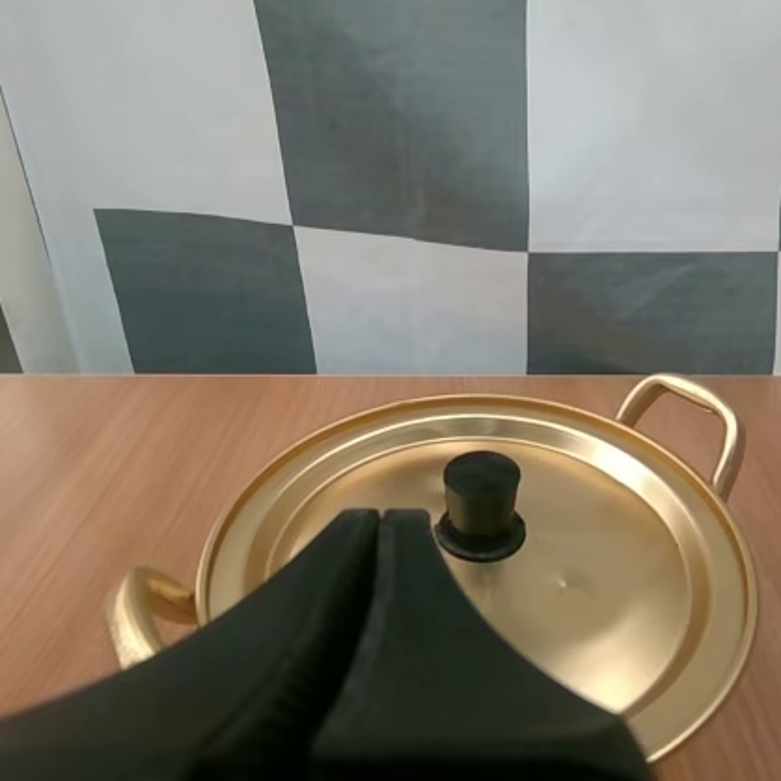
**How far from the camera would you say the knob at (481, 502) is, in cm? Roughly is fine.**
roughly 22cm

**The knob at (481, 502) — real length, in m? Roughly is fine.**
roughly 0.03m

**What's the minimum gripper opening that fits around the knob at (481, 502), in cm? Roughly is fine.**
roughly 2cm

